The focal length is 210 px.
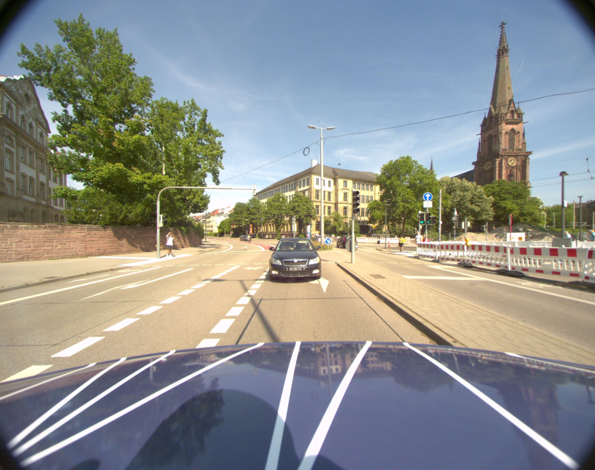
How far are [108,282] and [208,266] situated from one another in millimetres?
4281

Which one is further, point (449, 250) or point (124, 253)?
point (124, 253)

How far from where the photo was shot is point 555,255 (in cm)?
671

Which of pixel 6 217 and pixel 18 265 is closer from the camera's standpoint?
pixel 18 265

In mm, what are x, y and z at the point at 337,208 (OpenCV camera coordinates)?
(11979, -9022, 65040)

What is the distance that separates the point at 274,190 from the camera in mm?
79978

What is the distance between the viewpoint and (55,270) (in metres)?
10.1

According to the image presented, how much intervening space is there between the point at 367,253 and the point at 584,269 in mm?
11017

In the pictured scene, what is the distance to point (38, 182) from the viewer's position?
32.4 metres

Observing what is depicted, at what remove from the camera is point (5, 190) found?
24.8 metres

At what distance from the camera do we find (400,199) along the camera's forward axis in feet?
153

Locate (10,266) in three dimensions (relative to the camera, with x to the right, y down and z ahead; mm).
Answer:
(-15579, 1567, 11310)

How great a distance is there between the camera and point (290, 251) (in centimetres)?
867

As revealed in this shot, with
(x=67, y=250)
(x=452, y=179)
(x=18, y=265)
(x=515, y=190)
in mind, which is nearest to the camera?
(x=18, y=265)

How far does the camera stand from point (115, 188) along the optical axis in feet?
54.1

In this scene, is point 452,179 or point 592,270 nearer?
point 592,270

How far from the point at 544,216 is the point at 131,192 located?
10160 centimetres

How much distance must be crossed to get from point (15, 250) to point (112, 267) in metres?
5.92

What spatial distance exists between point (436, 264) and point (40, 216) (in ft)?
172

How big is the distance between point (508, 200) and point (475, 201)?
22.3m

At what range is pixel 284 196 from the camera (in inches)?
2466

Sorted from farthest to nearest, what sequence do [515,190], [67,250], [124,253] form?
[515,190]
[124,253]
[67,250]

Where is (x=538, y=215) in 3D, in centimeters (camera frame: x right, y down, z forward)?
(6851, -616, 5976)
